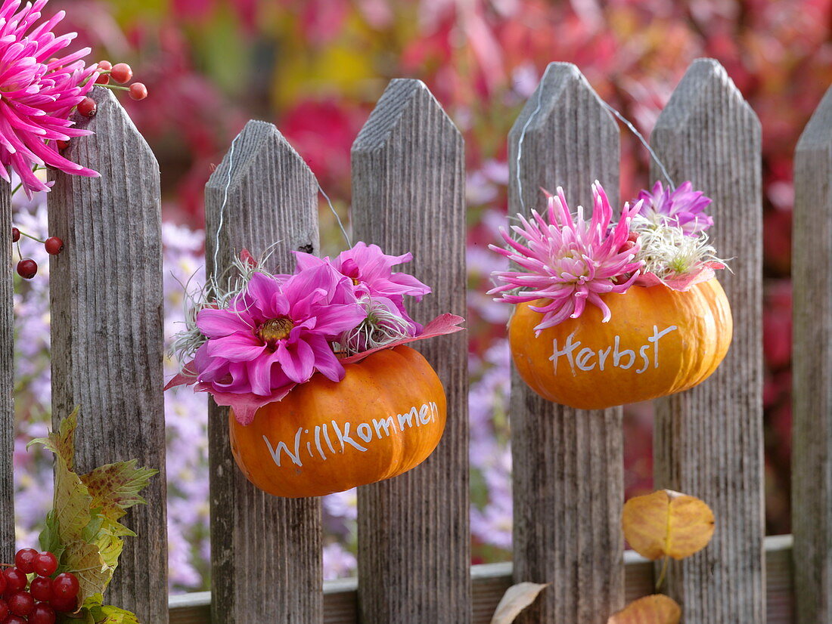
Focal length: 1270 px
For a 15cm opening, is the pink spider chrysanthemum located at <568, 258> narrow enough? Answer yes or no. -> yes
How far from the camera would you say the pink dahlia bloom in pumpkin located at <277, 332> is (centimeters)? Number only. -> 71.8
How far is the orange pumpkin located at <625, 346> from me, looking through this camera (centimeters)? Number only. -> 74.6
